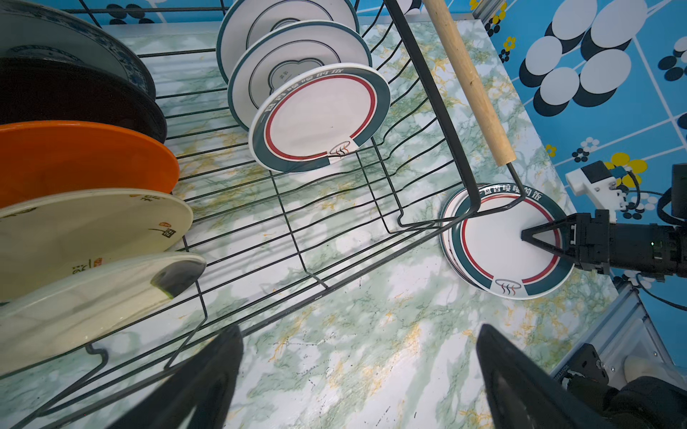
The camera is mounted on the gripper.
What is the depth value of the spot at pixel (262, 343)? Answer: 11.8 in
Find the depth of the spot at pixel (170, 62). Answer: 13.5 in
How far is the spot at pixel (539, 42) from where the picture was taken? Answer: 22.8 in
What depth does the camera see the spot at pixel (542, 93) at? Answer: 23.7 in
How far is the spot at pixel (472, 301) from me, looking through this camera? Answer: 16.2 in
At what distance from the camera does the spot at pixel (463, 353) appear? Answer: 3.0 in
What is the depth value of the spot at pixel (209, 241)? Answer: 11.3 in
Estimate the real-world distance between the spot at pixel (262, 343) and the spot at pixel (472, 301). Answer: 13.1 in
